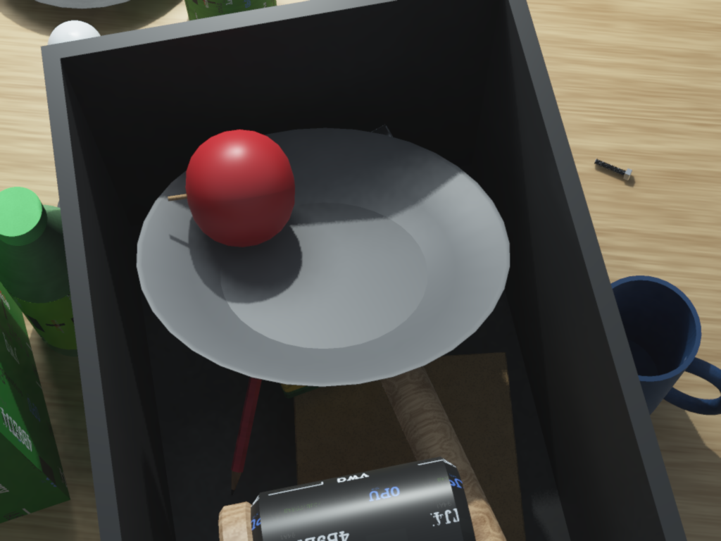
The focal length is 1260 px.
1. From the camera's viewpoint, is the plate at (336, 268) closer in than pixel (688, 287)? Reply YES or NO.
YES
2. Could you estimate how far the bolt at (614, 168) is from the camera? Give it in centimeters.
87.8
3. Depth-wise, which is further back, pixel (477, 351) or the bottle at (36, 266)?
pixel (477, 351)
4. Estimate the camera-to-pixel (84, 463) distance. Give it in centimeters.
80.5
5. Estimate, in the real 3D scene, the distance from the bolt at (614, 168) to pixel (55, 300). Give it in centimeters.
39.3
